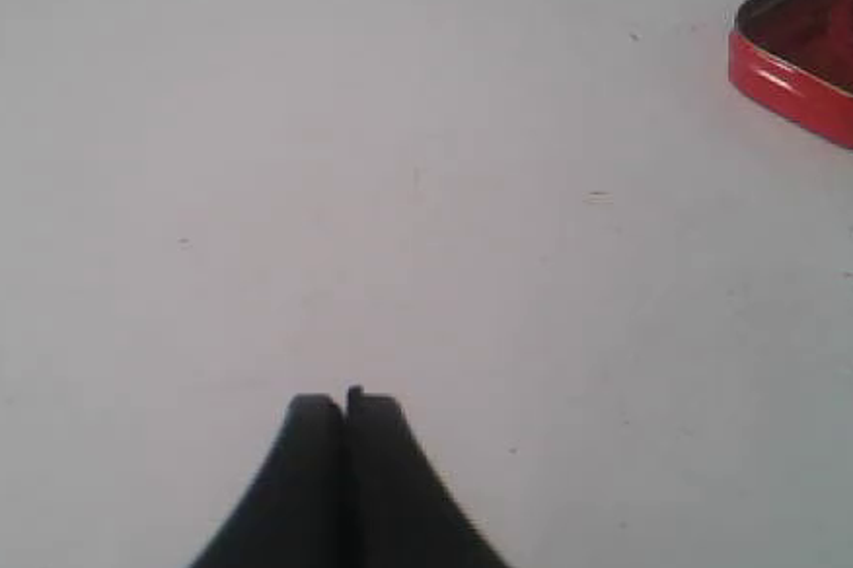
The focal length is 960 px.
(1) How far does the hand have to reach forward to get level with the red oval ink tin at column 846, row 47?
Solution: About 0.256 m
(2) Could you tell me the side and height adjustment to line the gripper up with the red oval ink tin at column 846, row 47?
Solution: Right 0.190 m, then up 0.002 m
